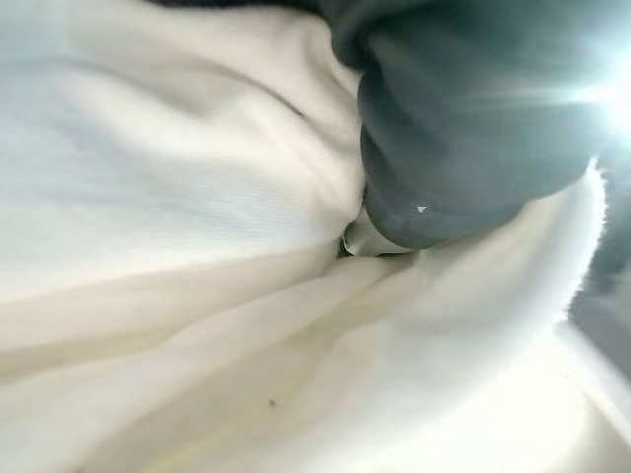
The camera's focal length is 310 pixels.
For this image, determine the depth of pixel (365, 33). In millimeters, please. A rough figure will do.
56 mm
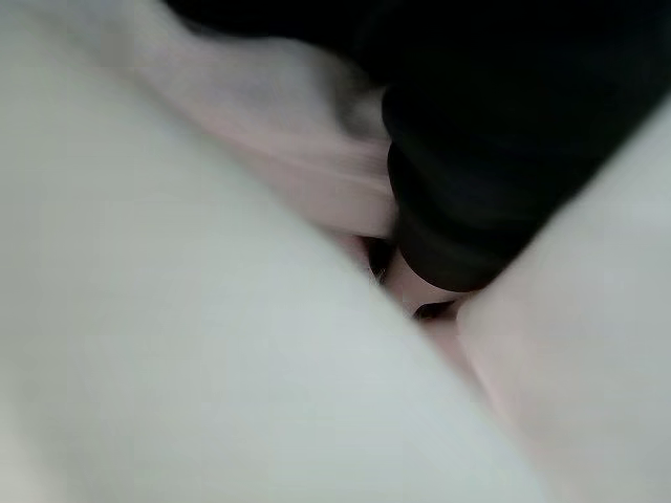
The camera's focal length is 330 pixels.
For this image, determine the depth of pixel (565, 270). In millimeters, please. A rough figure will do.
62 mm
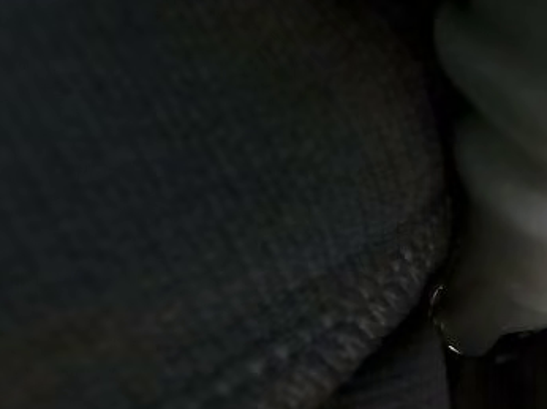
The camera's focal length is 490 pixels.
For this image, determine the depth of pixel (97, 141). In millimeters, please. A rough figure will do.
55 mm
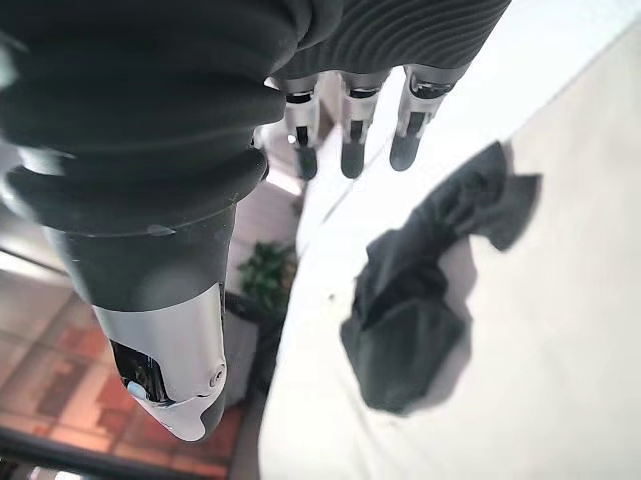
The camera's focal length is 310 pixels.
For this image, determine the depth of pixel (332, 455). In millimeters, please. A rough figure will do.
570 mm
